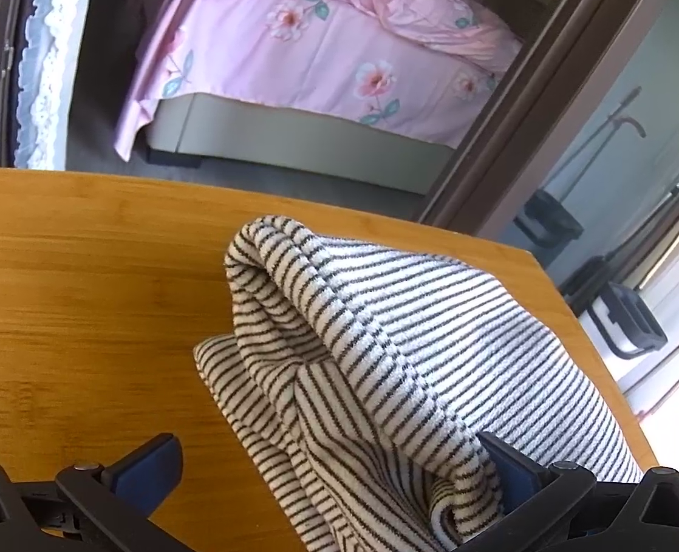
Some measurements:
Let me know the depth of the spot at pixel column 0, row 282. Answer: roughly 16.5 cm
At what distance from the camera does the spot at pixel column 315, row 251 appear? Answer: roughly 14.2 cm
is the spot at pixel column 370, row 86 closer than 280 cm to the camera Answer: yes
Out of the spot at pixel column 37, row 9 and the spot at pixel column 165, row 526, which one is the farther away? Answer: the spot at pixel column 37, row 9
